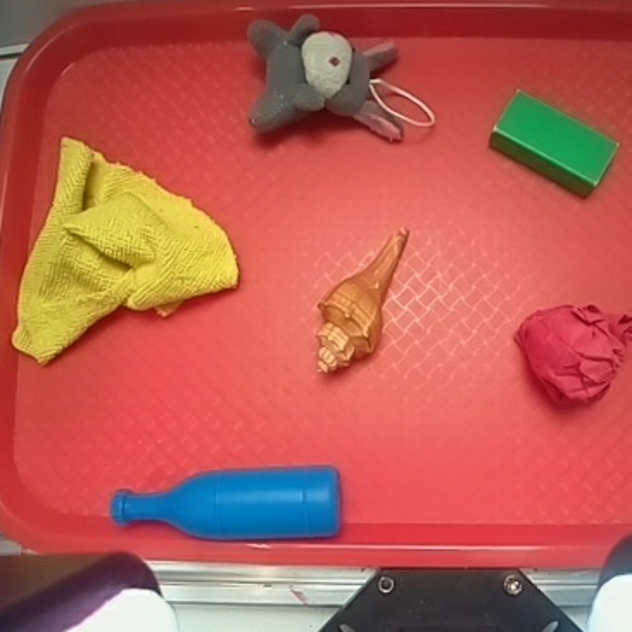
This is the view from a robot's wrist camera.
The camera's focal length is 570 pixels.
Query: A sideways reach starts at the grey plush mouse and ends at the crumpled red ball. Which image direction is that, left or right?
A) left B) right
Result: B
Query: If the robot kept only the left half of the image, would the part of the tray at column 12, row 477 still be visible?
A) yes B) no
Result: A
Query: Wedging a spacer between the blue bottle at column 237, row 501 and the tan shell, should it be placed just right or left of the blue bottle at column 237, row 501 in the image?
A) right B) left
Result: A
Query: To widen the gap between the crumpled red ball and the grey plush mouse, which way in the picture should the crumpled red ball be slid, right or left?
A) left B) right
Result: B
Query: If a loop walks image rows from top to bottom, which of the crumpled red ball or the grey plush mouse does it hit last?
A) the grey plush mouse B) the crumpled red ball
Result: B
